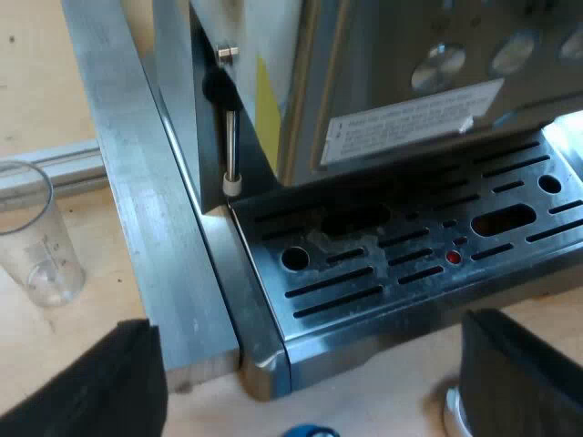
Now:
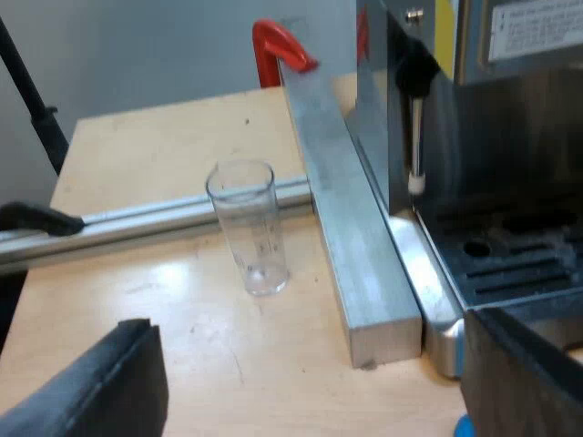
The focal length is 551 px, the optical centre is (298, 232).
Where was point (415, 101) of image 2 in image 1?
[229, 114]
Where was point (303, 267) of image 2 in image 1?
[102, 263]
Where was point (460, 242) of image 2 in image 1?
[278, 251]
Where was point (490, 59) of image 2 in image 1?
[322, 163]
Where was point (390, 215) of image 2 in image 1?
[203, 213]
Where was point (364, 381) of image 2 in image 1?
[179, 407]
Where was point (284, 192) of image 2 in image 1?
[69, 166]
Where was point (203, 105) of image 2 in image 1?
out of view
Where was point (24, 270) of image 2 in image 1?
out of view
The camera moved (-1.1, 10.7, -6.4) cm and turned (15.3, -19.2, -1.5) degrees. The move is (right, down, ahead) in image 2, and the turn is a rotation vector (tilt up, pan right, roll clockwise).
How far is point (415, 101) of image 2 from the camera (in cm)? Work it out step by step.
Same point in image 1: (229, 114)
Lens distortion: small
With the camera's turn undone = (229, 114) rotated by (-15.3, 19.2, 1.5) degrees = (418, 264)
Shift in y = 264 - 101 = 163 px
Pixels from centre = 264 - 232 = 32 px
Depth = (focal length * move down - pixels from centre * move ahead) / shift = (551 * 10.7 - 32 * (-6.4)) / 163 = (5895.7 - (-204.8)) / 163 = 6100.5 / 163 = 37.4 cm
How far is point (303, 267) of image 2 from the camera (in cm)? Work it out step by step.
Same point in image 1: (102, 263)
Lens distortion: small
With the camera's turn undone = (102, 263) rotated by (-15.3, 19.2, 1.5) degrees = (288, 408)
Shift in y = 408 - 267 = 141 px
Pixels from centre = 408 - 232 = 176 px
Depth = (focal length * move down - pixels from centre * move ahead) / shift = (551 * 10.7 - 176 * (-6.4)) / 141 = (5895.7 - (-1126.4)) / 141 = 7022.1 / 141 = 49.8 cm
